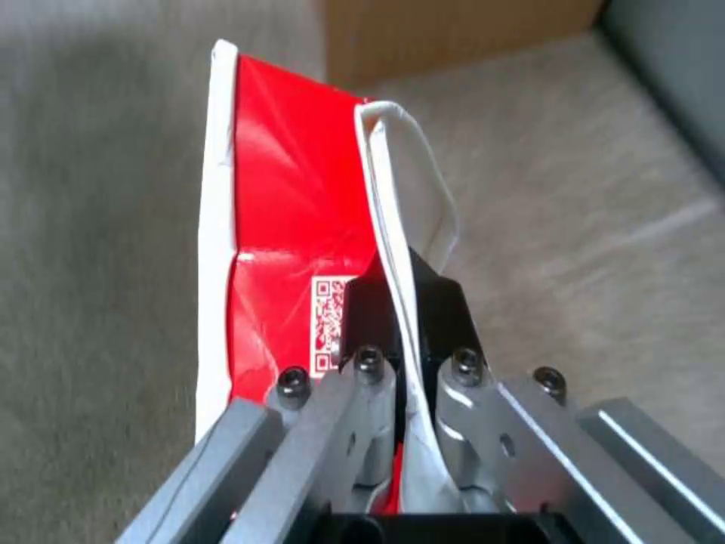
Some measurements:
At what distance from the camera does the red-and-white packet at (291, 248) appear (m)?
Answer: 0.150 m
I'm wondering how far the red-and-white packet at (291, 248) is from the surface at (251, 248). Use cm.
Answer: 1.7 cm
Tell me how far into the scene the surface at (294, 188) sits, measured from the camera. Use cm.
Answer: 14.9 cm
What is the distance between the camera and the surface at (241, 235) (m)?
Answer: 0.150 m
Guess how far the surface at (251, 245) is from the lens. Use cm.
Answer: 15.0 cm
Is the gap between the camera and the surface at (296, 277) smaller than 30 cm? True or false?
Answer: true
